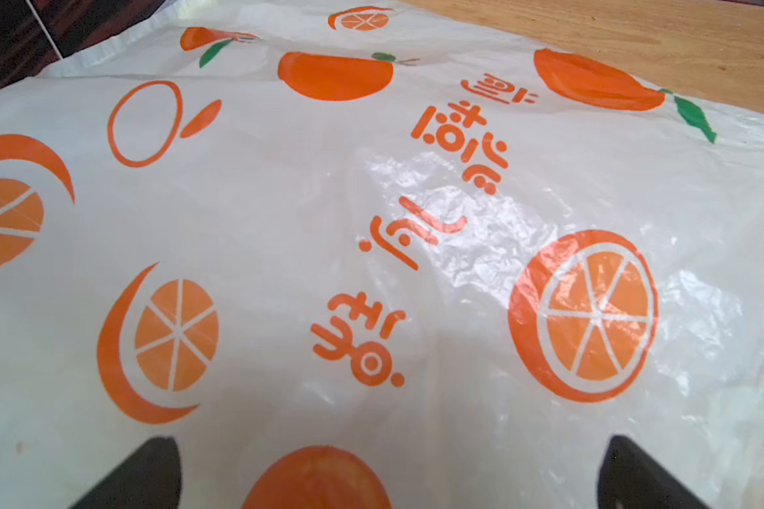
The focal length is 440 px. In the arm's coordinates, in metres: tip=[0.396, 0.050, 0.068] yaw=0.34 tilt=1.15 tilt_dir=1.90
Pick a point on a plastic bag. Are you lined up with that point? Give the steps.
Plastic bag: pixel (327, 233)
Going straight down, the gripper lands at: (377, 498)
Gap right in the image ≈ -0.018 m
Gap up in the image ≈ 0.072 m
Image right, in the arm's axes = (cos(yaw), sin(yaw)) = (cos(0.34), sin(0.34)) = (0.943, 0.333)
Image up, in the arm's axes = (-sin(yaw), cos(yaw)) = (-0.333, 0.943)
Move = gap right × image right + gap up × image up = -0.018 × (0.943, 0.333) + 0.072 × (-0.333, 0.943) = (-0.041, 0.062) m
Target = tip + move = (0.396, 0.050) + (-0.041, 0.062) = (0.355, 0.112) m
Length of the move = √((-0.041)² + 0.062²) = 0.074 m
Lined up (within 0.02 m)? 0.074 ≥ 0.02, so no
